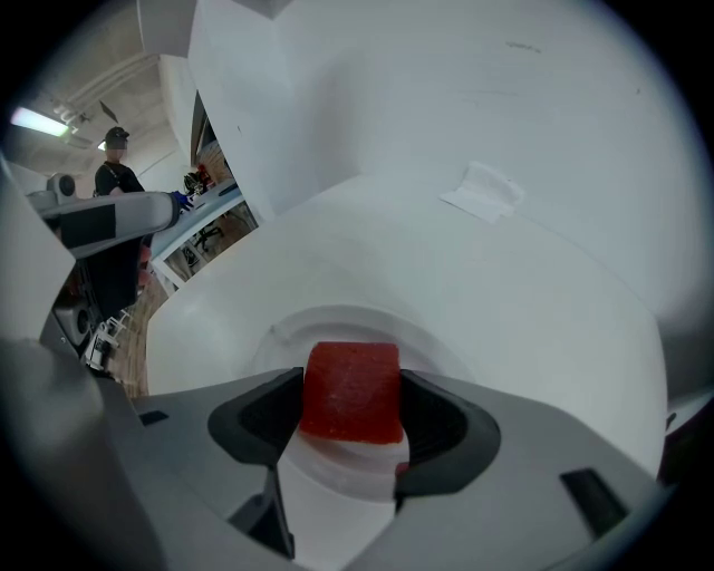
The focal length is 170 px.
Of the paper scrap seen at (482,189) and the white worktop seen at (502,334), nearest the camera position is the white worktop.
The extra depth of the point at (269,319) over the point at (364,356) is 0.079 m.
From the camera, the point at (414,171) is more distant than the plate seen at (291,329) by 0.161 m.
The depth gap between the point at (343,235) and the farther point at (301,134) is 0.174 m.
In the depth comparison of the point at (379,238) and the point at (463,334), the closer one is the point at (463,334).
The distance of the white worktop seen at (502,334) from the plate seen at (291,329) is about 0.205 m.
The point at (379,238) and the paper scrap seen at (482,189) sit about 0.231 m from each other.
